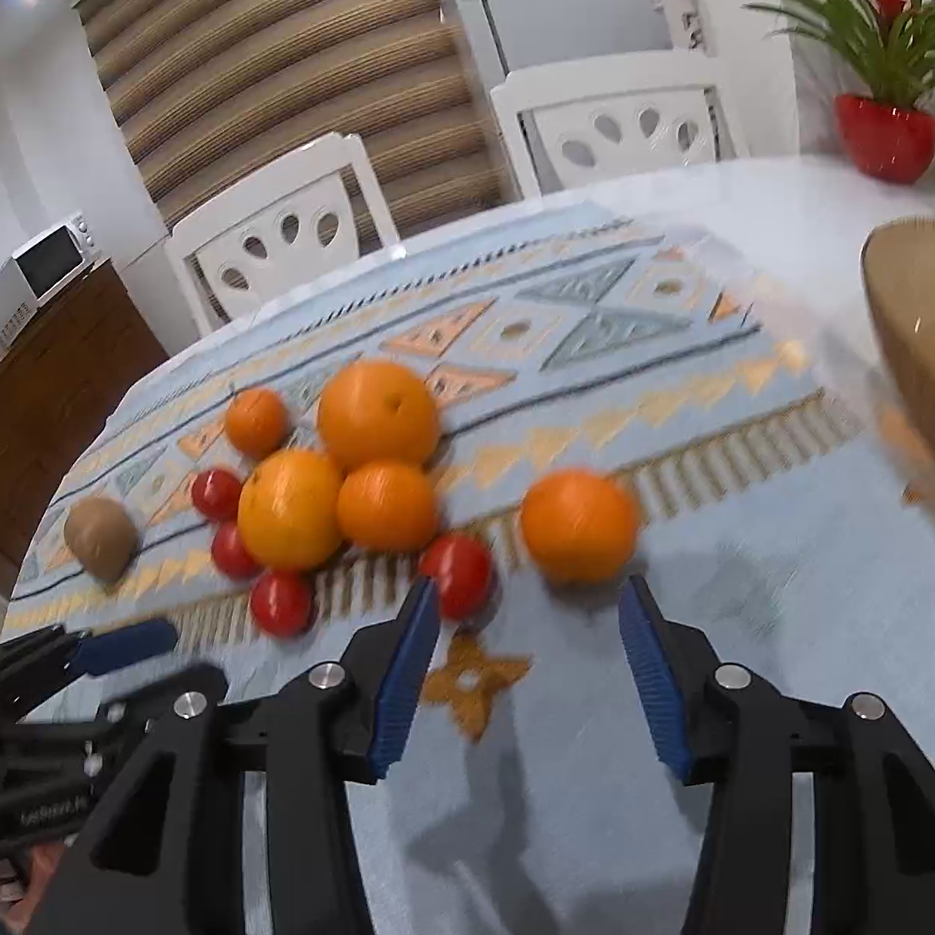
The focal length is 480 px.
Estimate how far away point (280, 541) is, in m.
0.18
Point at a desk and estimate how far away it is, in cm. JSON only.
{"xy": [795, 215], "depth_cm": 35.7}
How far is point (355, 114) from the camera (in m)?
1.25
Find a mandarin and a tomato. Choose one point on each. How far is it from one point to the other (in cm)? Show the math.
Mandarin: pixel (577, 524), depth ≈ 14.5 cm
Tomato: pixel (458, 574), depth ≈ 15.8 cm
Offset in the image plane ≈ 4.3 cm
Depth offset = 15.8 - 14.5 = 1.3 cm
Straight-line distance = sqrt(offset in the image plane^2 + depth offset^2) = sqrt(4.3^2 + 1.3^2) = 4.5 cm
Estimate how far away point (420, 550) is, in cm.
19.6
